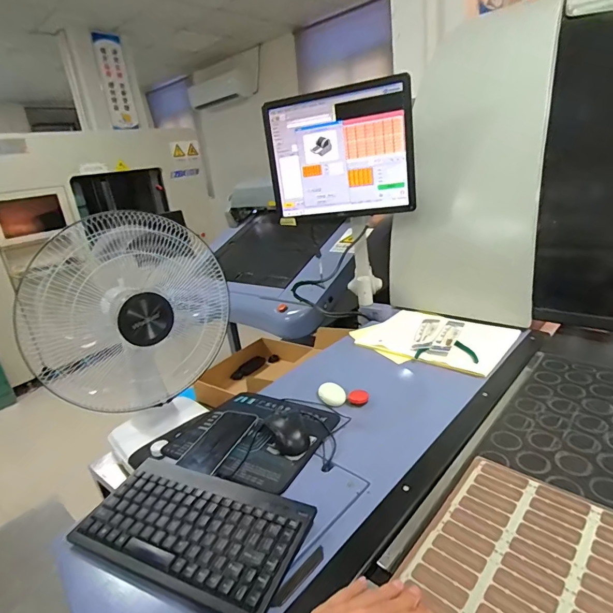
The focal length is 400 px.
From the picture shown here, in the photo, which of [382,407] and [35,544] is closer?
[382,407]

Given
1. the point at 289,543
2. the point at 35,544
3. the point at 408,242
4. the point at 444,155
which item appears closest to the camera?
the point at 289,543

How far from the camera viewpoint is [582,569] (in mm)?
424

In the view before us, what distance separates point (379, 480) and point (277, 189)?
2.738 feet

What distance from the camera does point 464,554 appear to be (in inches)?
17.95

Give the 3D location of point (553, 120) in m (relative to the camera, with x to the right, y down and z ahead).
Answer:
(0.564, -0.423, 0.915)

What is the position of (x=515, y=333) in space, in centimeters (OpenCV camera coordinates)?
(50.5, 6.6, 96.8)

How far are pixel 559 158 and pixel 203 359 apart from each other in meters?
1.003

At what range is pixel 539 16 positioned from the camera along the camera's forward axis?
103.8 cm

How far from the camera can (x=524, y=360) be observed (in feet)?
2.759

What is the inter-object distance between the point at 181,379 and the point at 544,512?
34.19 inches

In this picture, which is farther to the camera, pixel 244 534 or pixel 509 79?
pixel 509 79

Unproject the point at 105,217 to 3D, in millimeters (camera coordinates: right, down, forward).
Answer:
(-470, -209, 940)

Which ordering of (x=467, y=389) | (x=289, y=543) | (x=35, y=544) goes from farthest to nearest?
(x=35, y=544) → (x=467, y=389) → (x=289, y=543)

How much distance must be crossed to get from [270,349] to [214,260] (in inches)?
24.35

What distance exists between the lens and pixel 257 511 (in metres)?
0.512

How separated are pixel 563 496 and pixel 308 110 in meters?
0.971

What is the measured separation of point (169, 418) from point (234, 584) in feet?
2.772

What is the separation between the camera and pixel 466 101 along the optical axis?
1.001 metres

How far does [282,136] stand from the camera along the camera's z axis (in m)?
1.081

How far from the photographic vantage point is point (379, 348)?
3.164 feet

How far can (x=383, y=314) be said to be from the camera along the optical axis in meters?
1.149

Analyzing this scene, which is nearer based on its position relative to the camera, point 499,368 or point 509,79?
point 499,368
